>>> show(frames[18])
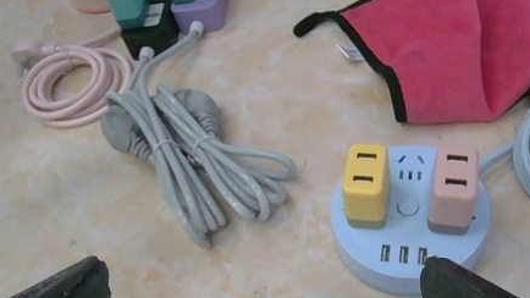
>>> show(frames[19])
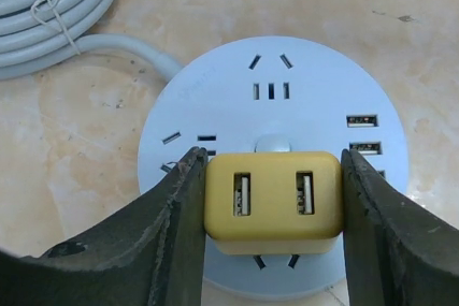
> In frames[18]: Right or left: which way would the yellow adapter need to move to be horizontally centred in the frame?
Left
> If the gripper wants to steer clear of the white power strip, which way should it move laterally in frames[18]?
Left
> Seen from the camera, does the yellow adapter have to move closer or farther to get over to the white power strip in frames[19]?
Farther
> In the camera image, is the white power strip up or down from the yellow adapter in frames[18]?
Down
